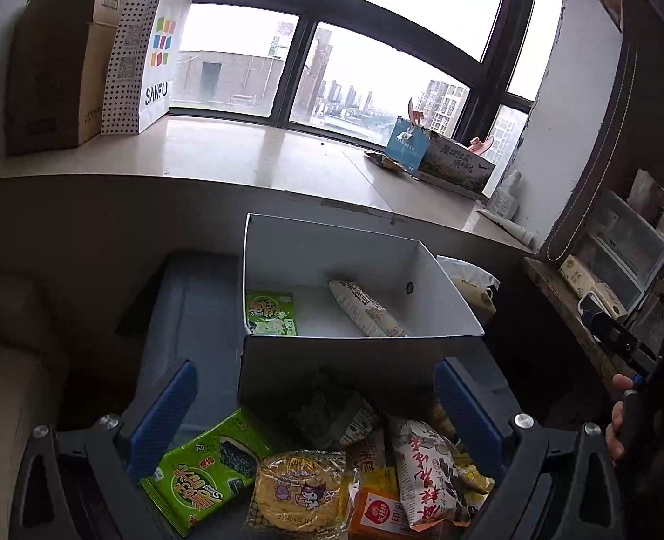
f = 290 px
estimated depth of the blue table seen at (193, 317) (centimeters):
35.3
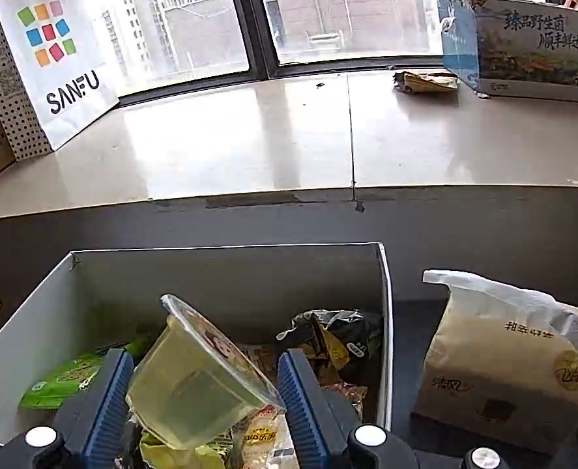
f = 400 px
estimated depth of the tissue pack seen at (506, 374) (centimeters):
22.9
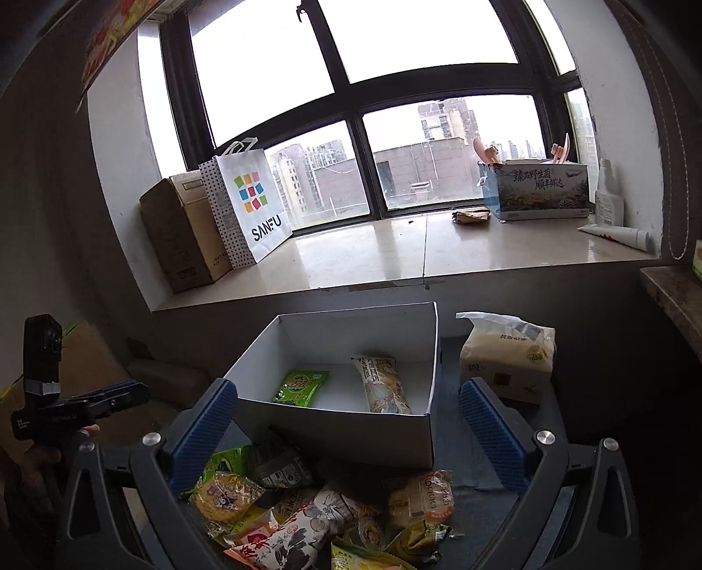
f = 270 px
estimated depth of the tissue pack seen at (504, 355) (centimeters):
30.6
